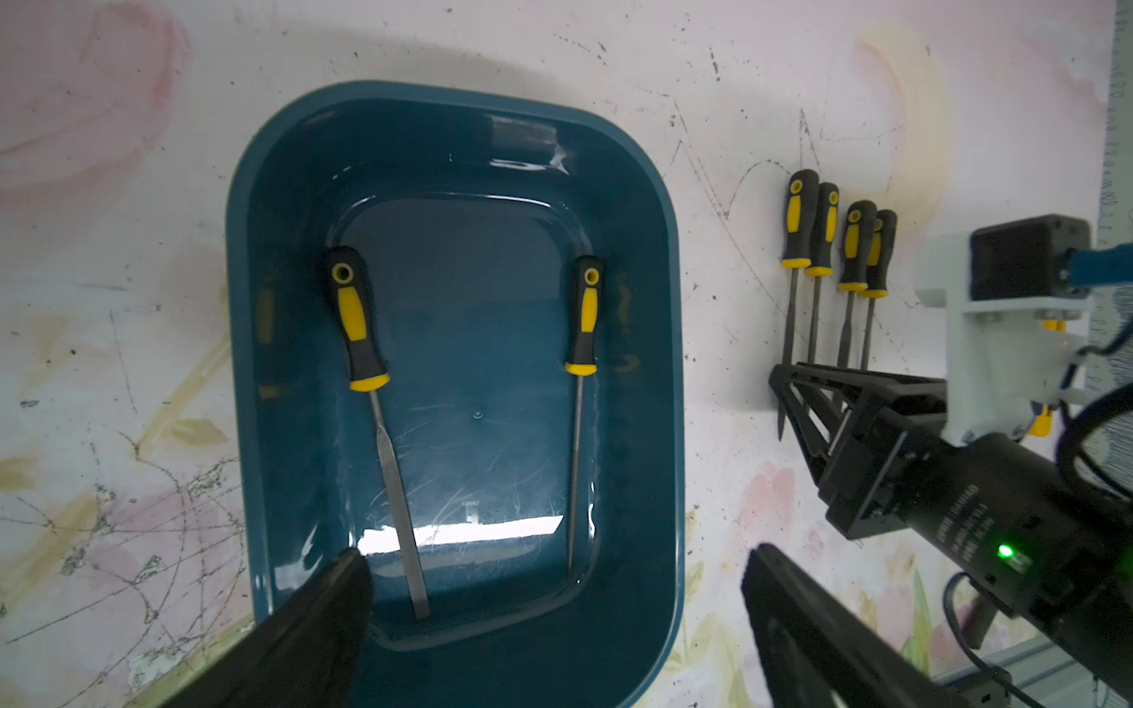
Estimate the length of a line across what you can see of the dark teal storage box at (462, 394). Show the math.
Real size ≈ 16.6 cm
Endpoints: (237, 400), (681, 389)
Apparent size = sqrt((681 - 237)^2 + (400 - 389)^2) = 444 px
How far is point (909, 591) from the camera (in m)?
0.348
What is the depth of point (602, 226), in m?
0.213
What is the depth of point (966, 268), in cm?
17.3
